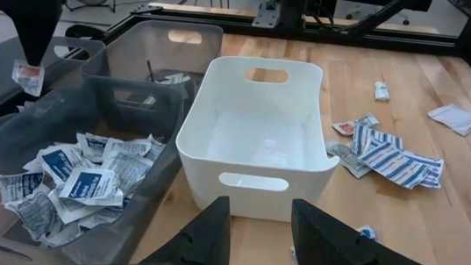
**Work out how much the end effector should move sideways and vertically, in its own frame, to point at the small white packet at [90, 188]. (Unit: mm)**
The sideways and vertical offset from the gripper's axis to the small white packet at [90, 188] is 141 millimetres to the left and 53 millimetres down.

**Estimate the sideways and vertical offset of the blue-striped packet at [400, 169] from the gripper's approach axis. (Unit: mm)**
Move the gripper 175 millimetres to the right and 65 millimetres down.

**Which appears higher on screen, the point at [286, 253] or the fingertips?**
The fingertips are higher in the photo.

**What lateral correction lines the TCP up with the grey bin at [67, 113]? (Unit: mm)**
My estimate is 203 millimetres to the left.

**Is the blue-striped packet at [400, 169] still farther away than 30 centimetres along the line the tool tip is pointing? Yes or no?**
No

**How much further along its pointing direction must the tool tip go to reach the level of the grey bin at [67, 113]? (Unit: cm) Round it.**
Close to 22 centimetres.

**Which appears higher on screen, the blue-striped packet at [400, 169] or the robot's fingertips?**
The blue-striped packet at [400, 169] is higher in the frame.

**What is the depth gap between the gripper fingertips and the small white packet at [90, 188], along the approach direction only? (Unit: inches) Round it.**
About 5 inches, forward only.

